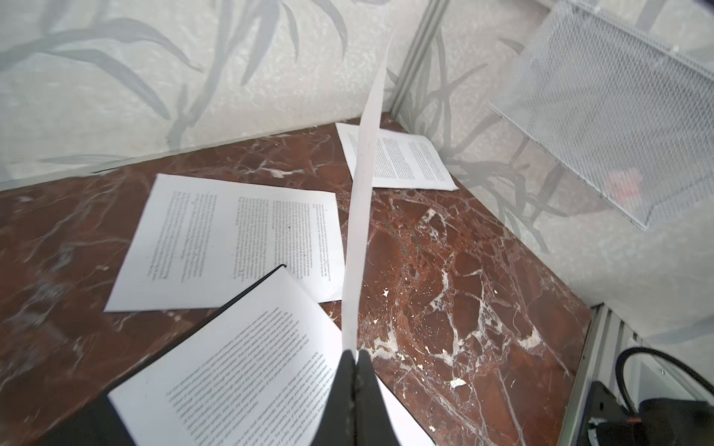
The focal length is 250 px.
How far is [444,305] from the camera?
17.41 inches

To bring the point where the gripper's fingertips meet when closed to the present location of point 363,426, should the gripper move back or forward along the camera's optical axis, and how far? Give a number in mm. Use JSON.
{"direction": "back", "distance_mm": 33}

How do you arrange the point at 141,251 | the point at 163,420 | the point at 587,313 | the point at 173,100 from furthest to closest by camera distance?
1. the point at 587,313
2. the point at 173,100
3. the point at 141,251
4. the point at 163,420

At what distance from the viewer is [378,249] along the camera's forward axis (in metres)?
0.47

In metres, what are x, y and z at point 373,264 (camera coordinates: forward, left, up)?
(0.444, -0.031, -0.071)

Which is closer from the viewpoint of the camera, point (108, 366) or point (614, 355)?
point (108, 366)

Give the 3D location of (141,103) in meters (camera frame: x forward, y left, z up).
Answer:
(0.388, 0.332, 0.172)

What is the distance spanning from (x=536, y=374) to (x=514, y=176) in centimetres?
41.8

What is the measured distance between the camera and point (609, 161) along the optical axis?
0.44m

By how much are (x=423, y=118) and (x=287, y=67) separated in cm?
42.6

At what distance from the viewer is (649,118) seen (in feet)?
1.35

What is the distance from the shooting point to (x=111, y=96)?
1.179 ft

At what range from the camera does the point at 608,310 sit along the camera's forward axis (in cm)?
57.5

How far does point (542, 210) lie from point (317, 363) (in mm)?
617

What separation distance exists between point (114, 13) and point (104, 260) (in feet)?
0.94

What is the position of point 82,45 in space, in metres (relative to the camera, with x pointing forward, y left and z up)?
(0.310, 0.338, 0.205)

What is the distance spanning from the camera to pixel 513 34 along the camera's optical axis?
0.55m

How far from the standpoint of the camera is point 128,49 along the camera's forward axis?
0.34 m

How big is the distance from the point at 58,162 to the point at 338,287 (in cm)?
44.2

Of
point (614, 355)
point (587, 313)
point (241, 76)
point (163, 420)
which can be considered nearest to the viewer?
point (163, 420)

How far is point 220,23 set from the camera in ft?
1.26

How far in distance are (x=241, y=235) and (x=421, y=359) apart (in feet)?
1.08

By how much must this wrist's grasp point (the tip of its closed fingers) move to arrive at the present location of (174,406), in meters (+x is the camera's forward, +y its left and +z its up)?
(0.164, 0.187, -0.127)

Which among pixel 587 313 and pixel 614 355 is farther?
pixel 587 313

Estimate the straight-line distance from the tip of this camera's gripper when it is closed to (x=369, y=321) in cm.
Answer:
30.3

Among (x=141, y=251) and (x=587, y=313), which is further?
(x=587, y=313)

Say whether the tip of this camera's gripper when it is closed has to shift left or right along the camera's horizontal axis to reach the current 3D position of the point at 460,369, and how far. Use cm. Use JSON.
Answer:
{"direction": "right", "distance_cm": 16.2}
